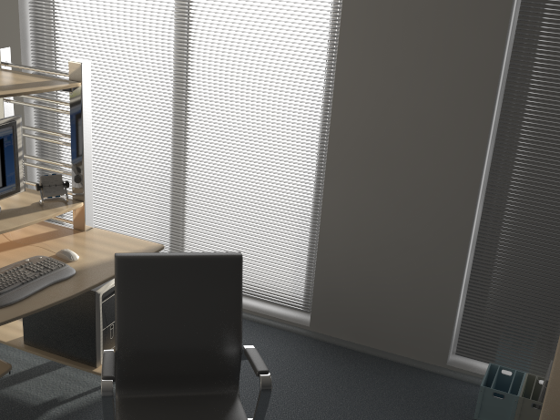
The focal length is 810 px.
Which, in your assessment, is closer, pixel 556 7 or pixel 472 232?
pixel 556 7

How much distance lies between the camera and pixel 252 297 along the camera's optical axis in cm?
482

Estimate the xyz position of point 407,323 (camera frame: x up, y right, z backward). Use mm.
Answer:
(-619, 692, -4383)

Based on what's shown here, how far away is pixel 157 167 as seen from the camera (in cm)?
482

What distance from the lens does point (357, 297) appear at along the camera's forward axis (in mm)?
4462

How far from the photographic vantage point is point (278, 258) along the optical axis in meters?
4.66

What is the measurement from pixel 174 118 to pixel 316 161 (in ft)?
2.83

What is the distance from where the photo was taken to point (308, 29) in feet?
13.7

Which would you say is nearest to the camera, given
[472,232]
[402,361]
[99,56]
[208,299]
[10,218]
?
[208,299]

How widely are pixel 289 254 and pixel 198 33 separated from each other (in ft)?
4.35

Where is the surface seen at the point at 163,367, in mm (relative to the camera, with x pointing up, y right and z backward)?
(-604, -447, -3063)

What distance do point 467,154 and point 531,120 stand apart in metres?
0.33

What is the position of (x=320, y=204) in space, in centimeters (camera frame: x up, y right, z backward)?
(3, 22, -444)

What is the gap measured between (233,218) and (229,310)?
5.44ft

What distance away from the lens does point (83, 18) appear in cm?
485

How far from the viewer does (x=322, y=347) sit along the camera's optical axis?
454cm

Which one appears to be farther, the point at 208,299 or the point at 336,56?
the point at 336,56

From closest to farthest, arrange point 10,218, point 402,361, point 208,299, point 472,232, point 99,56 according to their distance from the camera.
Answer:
1. point 208,299
2. point 10,218
3. point 472,232
4. point 402,361
5. point 99,56

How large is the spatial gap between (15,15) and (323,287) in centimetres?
243

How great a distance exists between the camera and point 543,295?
4.11 m

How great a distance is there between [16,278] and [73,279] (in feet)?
0.77

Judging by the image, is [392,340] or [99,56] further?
[99,56]

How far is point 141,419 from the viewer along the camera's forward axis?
9.58 feet
